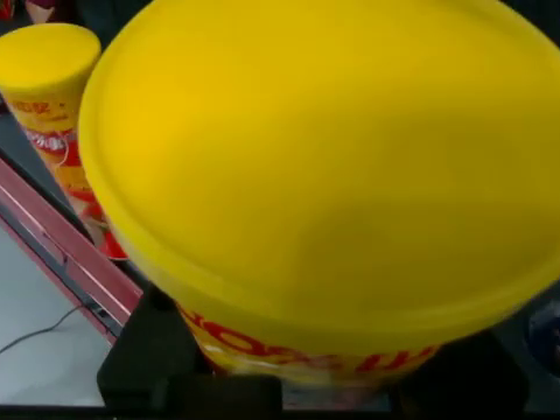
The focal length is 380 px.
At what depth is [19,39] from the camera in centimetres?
21.6

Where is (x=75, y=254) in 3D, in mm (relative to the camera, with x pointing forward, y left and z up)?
(392, 219, -48)

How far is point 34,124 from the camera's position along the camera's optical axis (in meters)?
0.213

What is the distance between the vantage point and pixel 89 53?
0.209 m

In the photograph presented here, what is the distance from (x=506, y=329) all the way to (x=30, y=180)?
52.1cm

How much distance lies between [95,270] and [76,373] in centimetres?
96.7

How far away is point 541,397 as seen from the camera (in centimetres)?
32.6

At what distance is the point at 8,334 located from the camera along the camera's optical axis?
1149 mm

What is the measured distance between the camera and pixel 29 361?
1138 mm

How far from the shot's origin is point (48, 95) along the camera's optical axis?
19.8 centimetres

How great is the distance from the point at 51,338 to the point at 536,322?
1302 mm

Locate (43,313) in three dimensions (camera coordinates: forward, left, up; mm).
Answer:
(1182, 765, -335)

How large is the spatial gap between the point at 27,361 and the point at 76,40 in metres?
1.276

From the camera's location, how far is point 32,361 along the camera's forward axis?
1.138m

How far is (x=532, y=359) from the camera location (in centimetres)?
33.8

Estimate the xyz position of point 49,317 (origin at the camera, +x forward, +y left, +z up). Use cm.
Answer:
(117.7, 74.3, -34.8)
